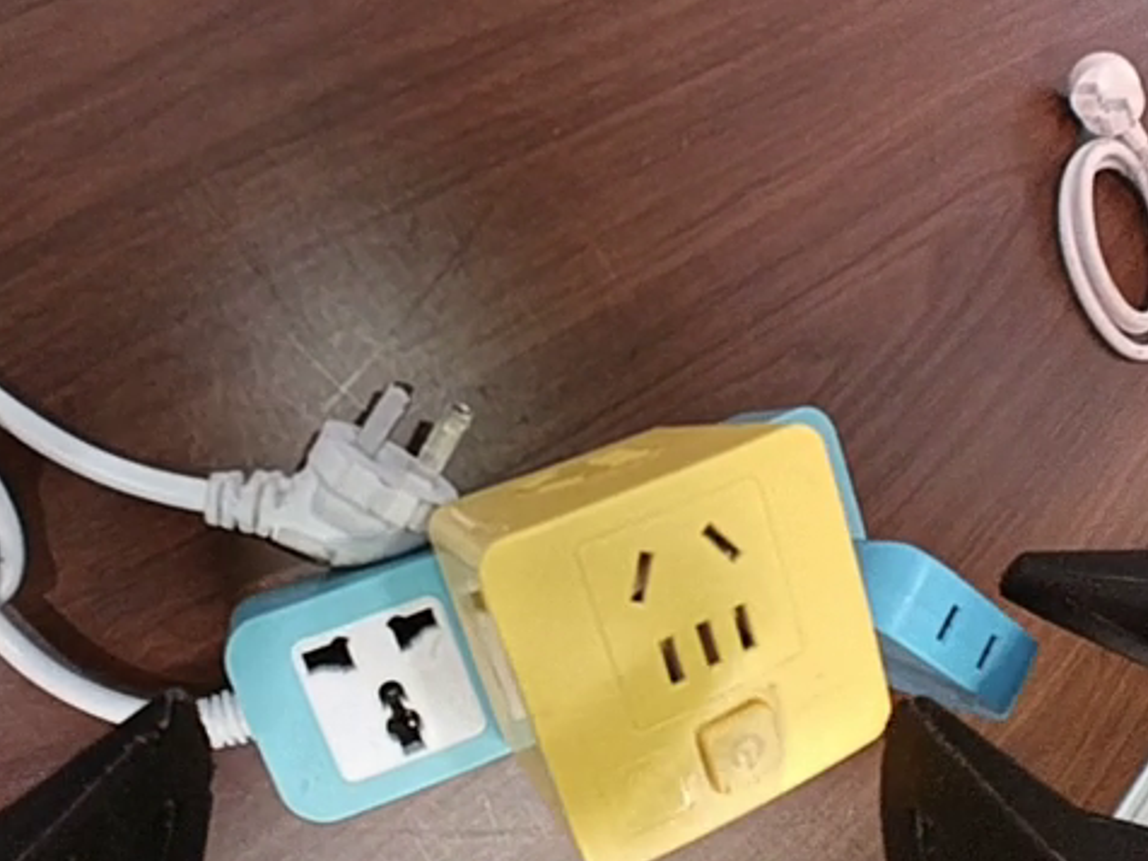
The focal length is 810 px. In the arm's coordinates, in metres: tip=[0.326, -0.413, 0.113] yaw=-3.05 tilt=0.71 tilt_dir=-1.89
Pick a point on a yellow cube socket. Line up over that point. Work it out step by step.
Yellow cube socket: at (657, 592)
Spot straight below the gripper: (514, 726)
Error right in the image ≈ 0.021 m
Error up in the image ≈ 0.019 m
Image right, in the arm's axes = (cos(yaw), sin(yaw)) = (cos(-3.05), sin(-3.05)) = (-0.996, -0.091)
Image up, in the arm's axes = (-sin(yaw), cos(yaw)) = (0.091, -0.996)
Move = error right * image right + error up * image up = 0.021 * (-0.996, -0.091) + 0.019 * (0.091, -0.996) = (-0.019, -0.021) m
Goal = tip + move = (0.326, -0.413) + (-0.019, -0.021) = (0.307, -0.434) m
Length of the move = sqrt((-0.019)^2 + (-0.021)^2) = 0.028 m
Lined up to begin with (within 0.02 m)? 0.028 >= 0.02, so no
